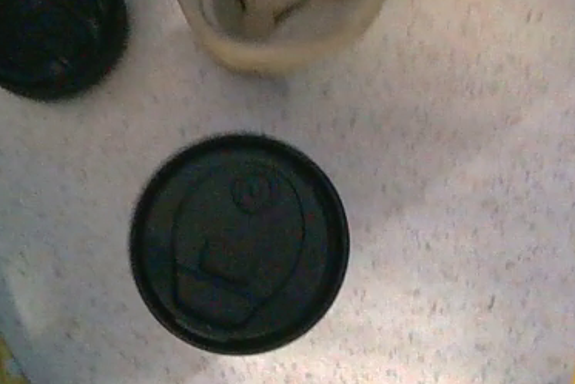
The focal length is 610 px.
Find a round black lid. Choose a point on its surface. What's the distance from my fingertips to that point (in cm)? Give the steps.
Where the fingertips would meet: at (270, 370), depth ≈ 9.3 cm
Round black lid: at (239, 241), depth ≈ 23.0 cm
Ahead = object depth - fingertip depth = 23.0 - 9.3 = 13.7 cm
Right of the fingertips ≈ -1.0 cm
Down from the fingertips ≈ 0.1 cm
Total distance = √(ahead² + right² + down²) = √(13.7² + (-1.0)² + 0.1²) = 13.7 cm
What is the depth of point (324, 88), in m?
0.359
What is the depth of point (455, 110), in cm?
35.4
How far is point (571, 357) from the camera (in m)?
0.334
